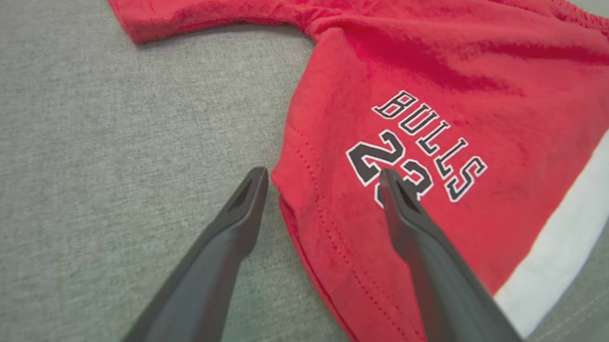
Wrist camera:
camera to point (526, 26) distance pls
Round it. 6 inches
Work out how far the garment @ (460, 82) is from the camera's viewpoint. Round it. 6 inches
In three-dimensional space, how far apart are the garment @ (460, 82) and point (508, 28)? Round it. 2 inches
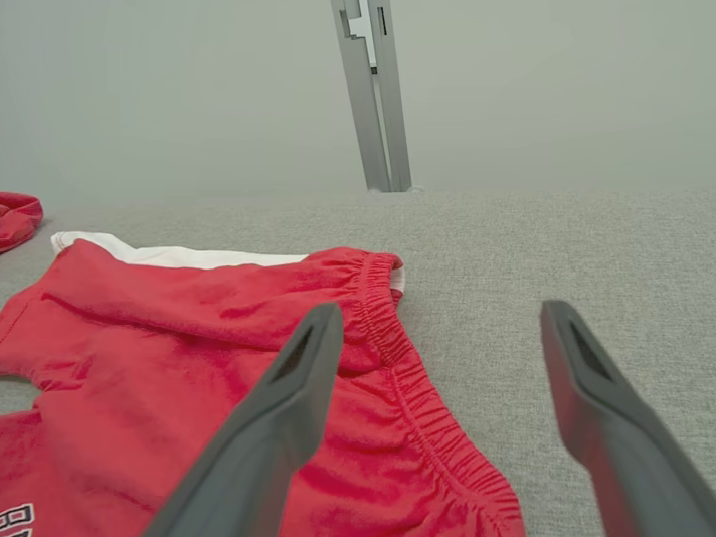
camera to point (283, 17) distance pls
Round it. 28 inches
Work out how far point (331, 371) is from the camera's viewpoint. Round it. 4 inches
In three-dimensional space, how far apart are point (64, 378) and point (331, 371)? Round it. 9 inches
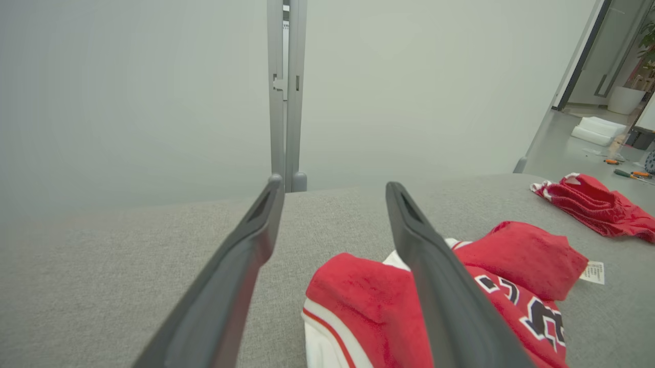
camera to the floor @ (557, 148) distance pls
Round it. 85 inches
Work out how far point (441, 114) is from the camera's viewpoint. Round it. 30 inches
In three-dimensional space, how far apart are point (146, 313) and the floor @ (557, 148)? Round it. 117 inches
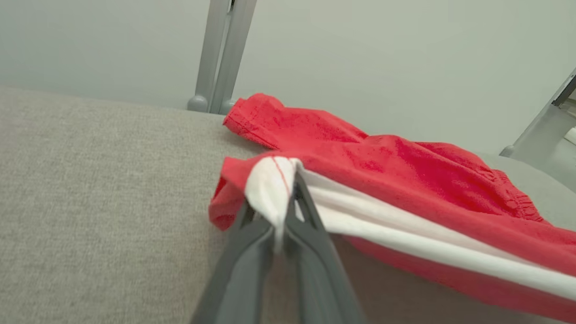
camera to point (464, 91) distance pls
Round it. 34 inches
Work out how far point (117, 28) is from the camera's viewpoint. Round it. 20 inches
In three-dimensional space, how far apart are point (527, 59) and the metal post @ (229, 16)? Round it. 31 inches
